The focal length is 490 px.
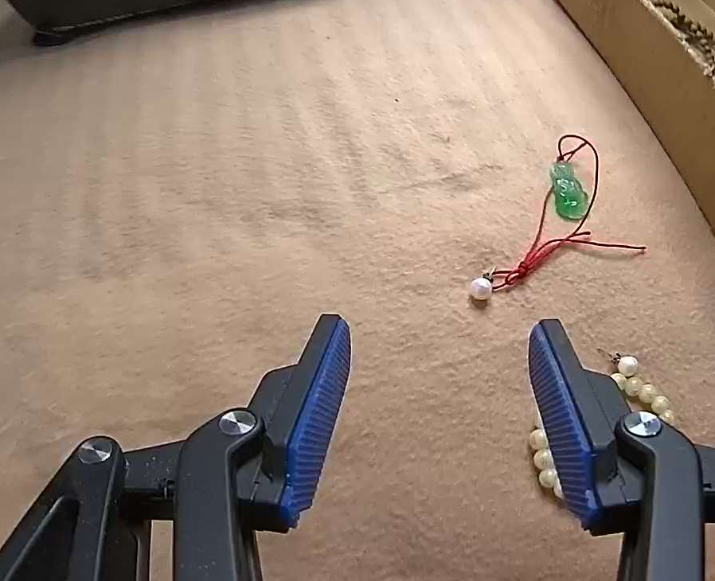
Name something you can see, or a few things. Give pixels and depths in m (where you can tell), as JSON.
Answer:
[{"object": "cream beaded bracelet", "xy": [642, 396]}, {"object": "red cord", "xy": [525, 267]}, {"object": "open brown cardboard box", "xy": [658, 46], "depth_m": 0.187}, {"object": "tan ribbed blanket", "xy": [156, 197], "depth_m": 0.211}]

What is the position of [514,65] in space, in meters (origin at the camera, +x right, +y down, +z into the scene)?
(0.087, -0.126, 0.245)

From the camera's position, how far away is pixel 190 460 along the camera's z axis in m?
0.07

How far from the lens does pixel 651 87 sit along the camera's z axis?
0.680 feet

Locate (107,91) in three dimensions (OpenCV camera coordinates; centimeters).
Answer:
(-14.8, -10.5, 23.9)

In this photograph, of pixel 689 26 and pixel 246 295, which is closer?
pixel 246 295

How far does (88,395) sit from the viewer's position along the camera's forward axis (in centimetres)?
17.5

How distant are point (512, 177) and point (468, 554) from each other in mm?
163

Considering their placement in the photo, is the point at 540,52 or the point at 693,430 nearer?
the point at 693,430

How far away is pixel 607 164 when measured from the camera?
0.22 m

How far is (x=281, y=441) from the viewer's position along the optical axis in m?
0.08

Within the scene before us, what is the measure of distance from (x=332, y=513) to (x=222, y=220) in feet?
0.41

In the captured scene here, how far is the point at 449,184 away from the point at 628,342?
0.346ft

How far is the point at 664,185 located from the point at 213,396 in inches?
9.09

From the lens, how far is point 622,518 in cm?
6.4

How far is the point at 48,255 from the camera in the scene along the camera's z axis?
0.20 meters

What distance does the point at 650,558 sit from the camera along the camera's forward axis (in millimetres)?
49

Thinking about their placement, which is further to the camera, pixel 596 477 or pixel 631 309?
pixel 631 309
